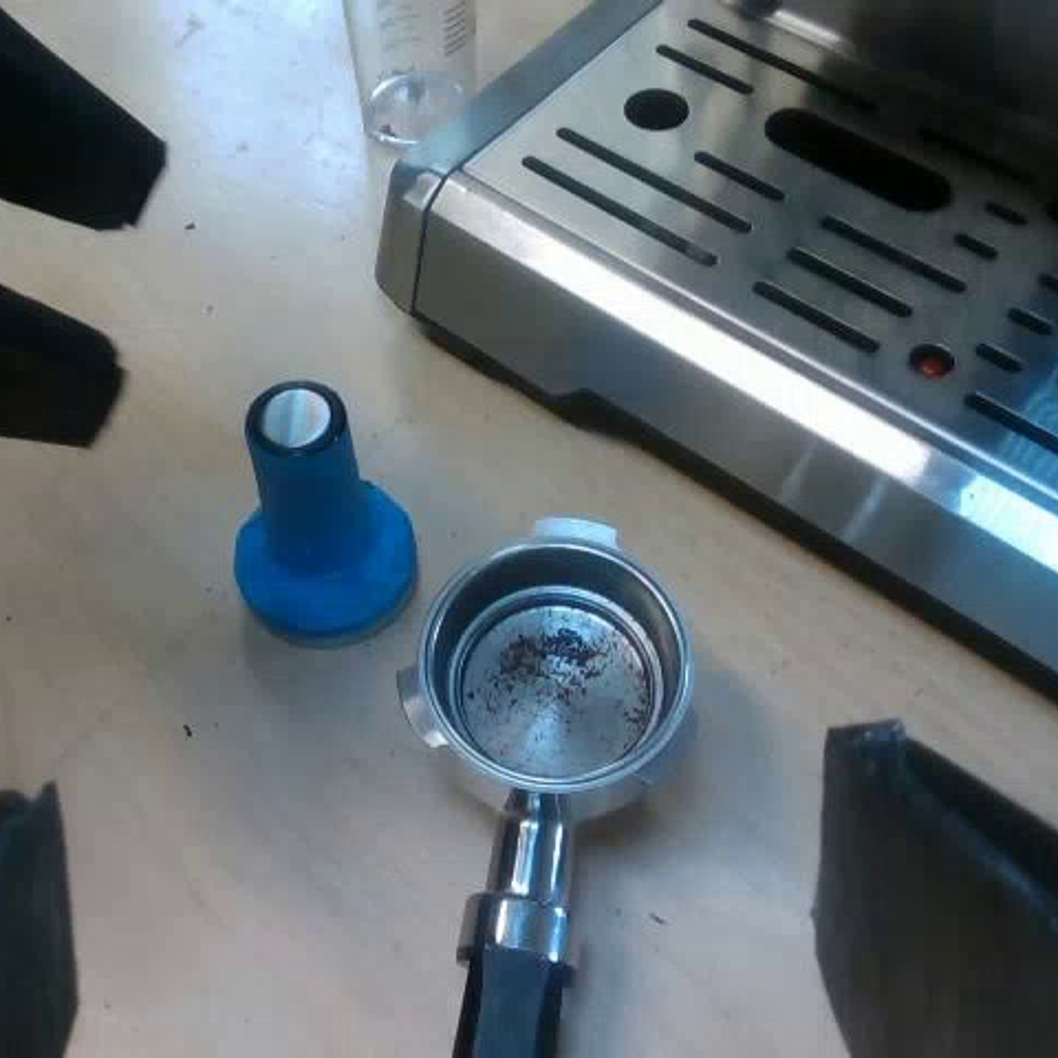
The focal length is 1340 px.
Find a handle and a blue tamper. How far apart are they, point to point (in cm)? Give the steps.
Handle: pixel (510, 1019), depth ≈ 28.1 cm
Blue tamper: pixel (322, 560), depth ≈ 35.7 cm
Gap in the image plane ≈ 10.4 cm
Depth gap = 35.7 − 28.1 = 7.6 cm
Total distance = √(gap in the image plane² + depth gap²) = √(10.4² + 7.6²) = 12.9 cm
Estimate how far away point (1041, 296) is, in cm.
34.9
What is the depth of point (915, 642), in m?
0.36
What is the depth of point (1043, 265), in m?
0.35
